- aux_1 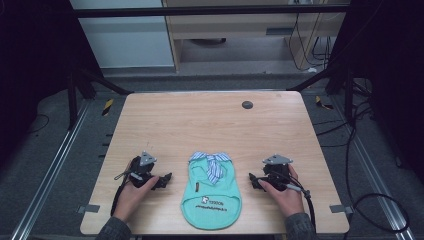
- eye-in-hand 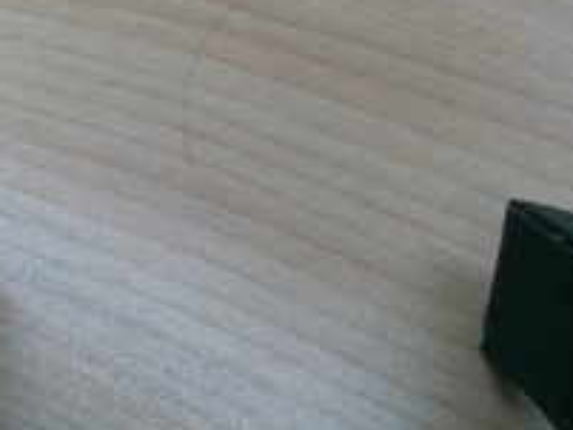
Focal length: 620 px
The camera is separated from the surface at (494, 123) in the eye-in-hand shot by 12.6 cm.
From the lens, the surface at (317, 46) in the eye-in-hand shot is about 12.8 cm away.
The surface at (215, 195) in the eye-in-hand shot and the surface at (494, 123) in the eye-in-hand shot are 5.6 cm apart.
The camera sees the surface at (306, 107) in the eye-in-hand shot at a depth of 12.1 cm.
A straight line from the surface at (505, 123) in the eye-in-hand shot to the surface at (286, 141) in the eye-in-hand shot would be 4.2 cm long.
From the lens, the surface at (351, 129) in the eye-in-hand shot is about 12.0 cm away.
